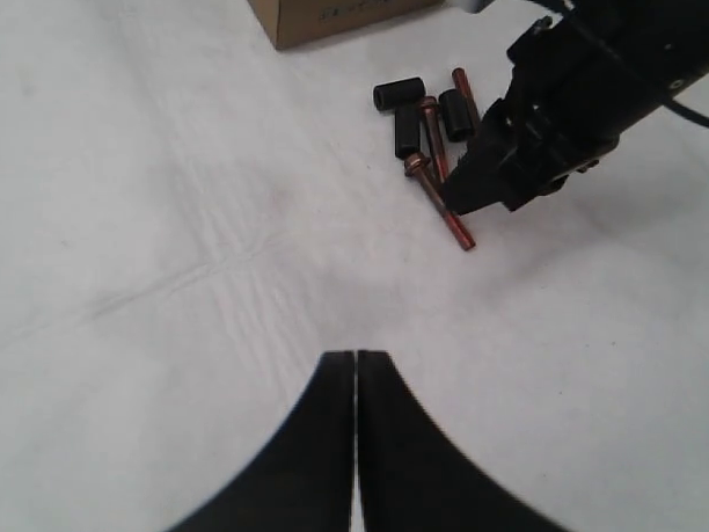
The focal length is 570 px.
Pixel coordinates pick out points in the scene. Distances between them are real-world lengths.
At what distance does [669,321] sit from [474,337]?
0.451ft

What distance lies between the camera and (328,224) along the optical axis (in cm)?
37.1

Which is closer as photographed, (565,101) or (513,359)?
(565,101)

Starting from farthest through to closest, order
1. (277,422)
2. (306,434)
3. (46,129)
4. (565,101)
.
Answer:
(46,129) → (277,422) → (565,101) → (306,434)

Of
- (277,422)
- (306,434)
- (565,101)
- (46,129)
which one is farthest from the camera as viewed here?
(46,129)

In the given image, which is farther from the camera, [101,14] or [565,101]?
[101,14]

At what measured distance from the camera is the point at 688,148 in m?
0.442

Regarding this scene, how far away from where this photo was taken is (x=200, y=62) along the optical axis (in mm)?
392

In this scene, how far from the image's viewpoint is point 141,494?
312 millimetres

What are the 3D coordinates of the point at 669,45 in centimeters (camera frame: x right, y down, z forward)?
(11.4, -8.0, 20.8)

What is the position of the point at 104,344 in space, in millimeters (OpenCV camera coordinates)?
(-145, 45, 335)

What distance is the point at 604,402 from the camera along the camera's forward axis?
363 millimetres

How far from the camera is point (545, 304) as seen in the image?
378 mm

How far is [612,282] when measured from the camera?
15.42 inches

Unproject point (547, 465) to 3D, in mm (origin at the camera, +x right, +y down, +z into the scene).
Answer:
(113, 117, 344)

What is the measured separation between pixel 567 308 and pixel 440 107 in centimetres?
16.3

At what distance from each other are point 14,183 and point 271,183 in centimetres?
15.9

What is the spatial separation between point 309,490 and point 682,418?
0.371 m

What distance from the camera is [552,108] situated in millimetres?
250

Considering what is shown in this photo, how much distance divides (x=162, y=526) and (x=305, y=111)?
26.7 centimetres

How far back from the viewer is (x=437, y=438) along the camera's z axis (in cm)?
8.4

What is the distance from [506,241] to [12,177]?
32.2 cm

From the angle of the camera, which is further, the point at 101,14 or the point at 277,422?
the point at 101,14
